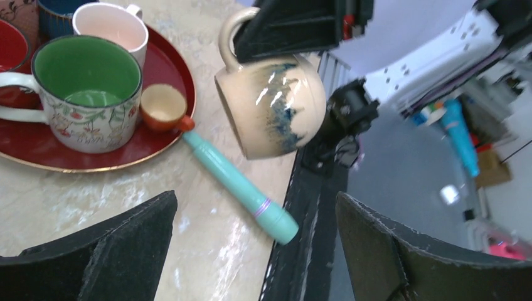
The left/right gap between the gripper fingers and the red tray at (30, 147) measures 28.4 cm to the left.
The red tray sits 32.5 cm from the camera.
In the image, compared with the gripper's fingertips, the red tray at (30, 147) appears higher.
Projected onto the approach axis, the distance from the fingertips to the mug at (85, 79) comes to 22.5 cm.
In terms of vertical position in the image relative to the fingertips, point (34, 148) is further up.
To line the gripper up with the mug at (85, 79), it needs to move 23.4 cm to the left.
